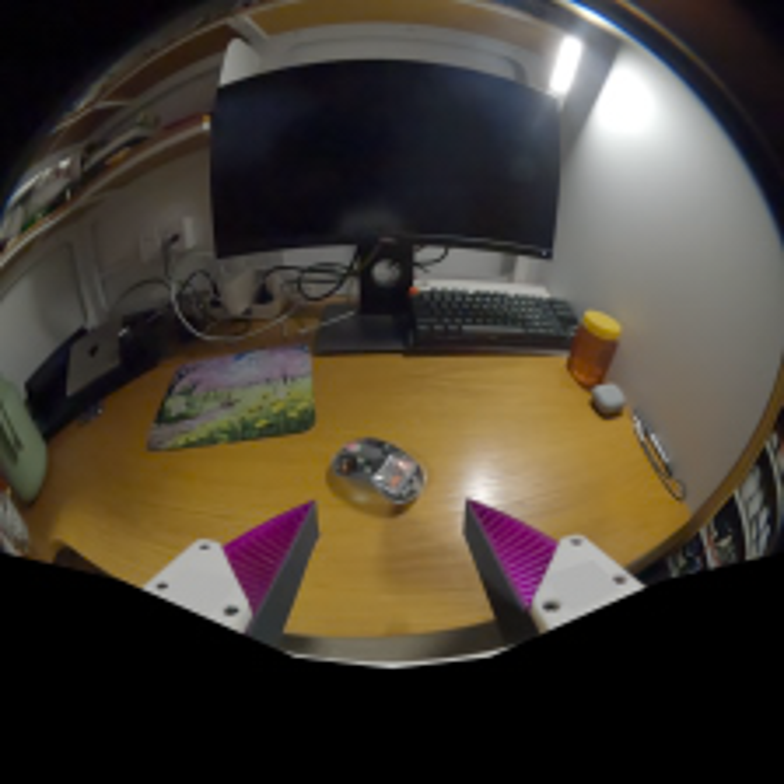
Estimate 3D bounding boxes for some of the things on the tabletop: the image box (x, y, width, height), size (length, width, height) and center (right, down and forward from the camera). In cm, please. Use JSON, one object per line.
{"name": "transparent computer mouse", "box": [329, 438, 98, 70], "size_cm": [9.3, 6.4, 3.2], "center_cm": [-1.8, 8.8, 30.9]}

